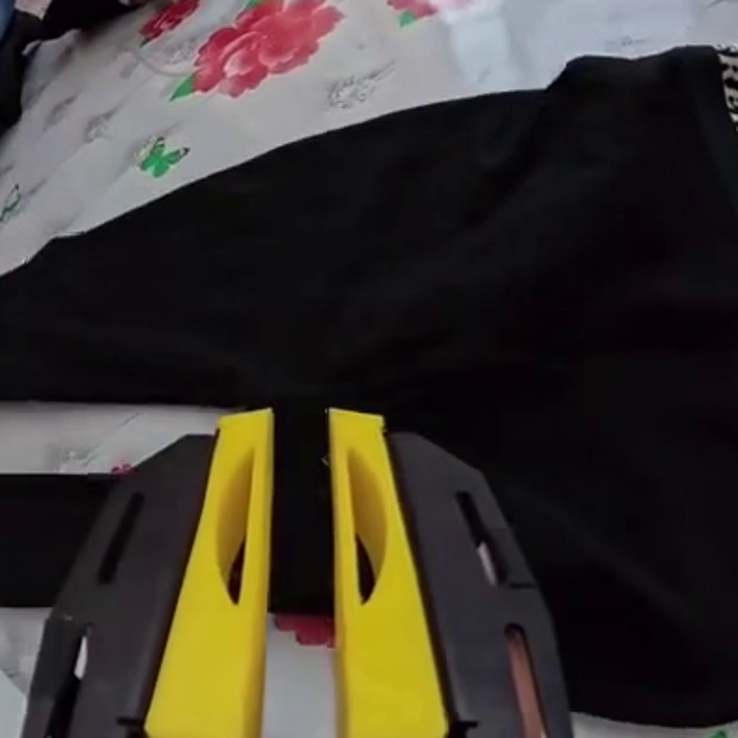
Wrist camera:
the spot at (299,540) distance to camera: 280 mm
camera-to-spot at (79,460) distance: 369 mm
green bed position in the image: no green bed visible
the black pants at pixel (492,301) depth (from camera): 278 mm
